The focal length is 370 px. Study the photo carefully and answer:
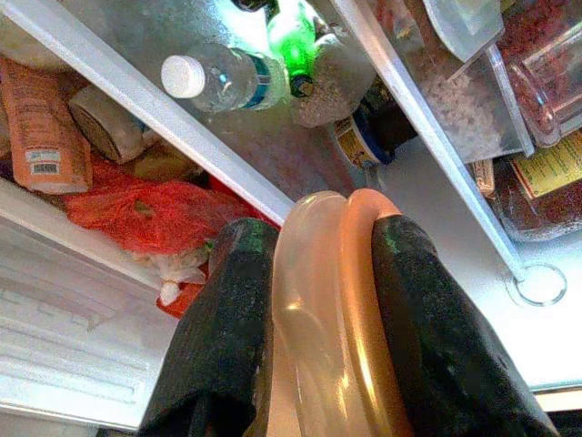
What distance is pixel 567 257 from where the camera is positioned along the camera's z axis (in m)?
0.36

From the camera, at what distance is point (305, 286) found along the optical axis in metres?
0.08

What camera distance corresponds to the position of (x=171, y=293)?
40.2 centimetres

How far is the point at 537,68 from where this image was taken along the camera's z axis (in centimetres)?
21.9

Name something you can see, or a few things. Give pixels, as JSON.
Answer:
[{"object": "red net bag", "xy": [145, 214]}]

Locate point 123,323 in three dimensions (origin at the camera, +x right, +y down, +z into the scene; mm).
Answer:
(-254, 156, 548)

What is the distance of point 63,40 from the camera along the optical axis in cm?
20.5

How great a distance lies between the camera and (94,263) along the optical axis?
1.321ft

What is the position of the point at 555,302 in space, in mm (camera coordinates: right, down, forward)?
(249, 80, 354)

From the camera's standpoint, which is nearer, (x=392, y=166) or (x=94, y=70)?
(x=94, y=70)

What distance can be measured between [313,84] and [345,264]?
1.301 feet

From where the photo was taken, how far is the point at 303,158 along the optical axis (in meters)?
0.41

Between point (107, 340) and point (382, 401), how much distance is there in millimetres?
640

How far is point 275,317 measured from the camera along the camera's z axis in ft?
0.25

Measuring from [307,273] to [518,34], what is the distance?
227mm

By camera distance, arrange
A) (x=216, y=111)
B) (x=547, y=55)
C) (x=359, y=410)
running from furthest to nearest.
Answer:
(x=216, y=111)
(x=547, y=55)
(x=359, y=410)

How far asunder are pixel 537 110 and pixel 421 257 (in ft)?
0.71

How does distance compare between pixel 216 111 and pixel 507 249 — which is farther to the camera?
pixel 507 249
